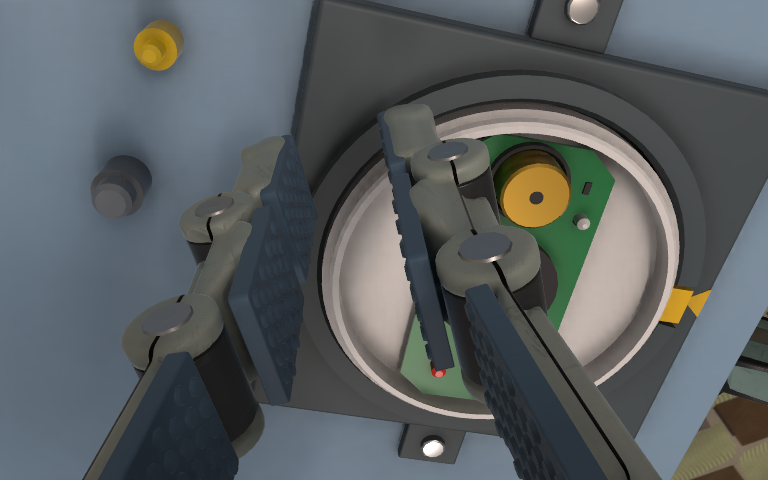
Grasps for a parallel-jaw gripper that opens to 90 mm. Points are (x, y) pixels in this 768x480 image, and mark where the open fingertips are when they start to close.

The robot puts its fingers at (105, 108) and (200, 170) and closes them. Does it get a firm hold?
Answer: No

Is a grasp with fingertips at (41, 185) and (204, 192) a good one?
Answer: Yes

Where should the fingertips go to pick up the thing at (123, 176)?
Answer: [[69, 146], [180, 211]]

